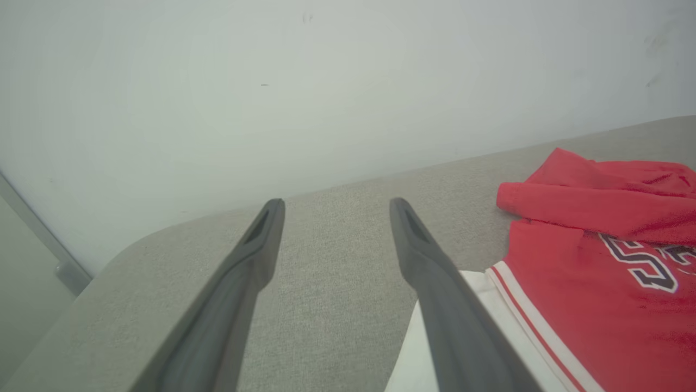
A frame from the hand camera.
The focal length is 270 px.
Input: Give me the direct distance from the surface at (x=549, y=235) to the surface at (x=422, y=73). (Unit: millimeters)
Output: 389 mm
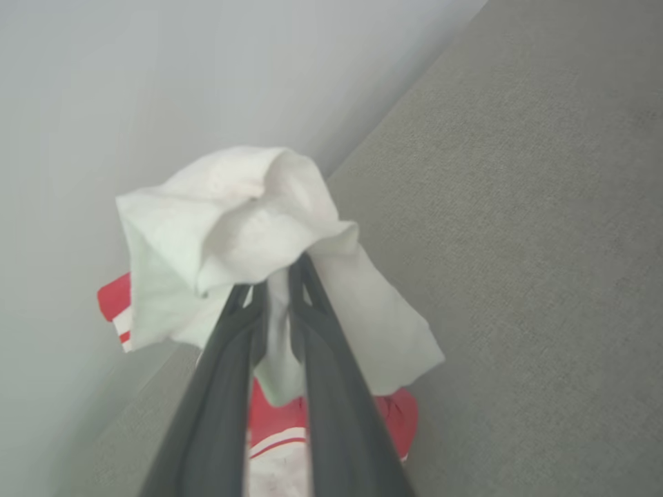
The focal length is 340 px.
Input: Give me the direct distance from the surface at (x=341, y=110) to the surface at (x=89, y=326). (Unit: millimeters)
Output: 489 mm
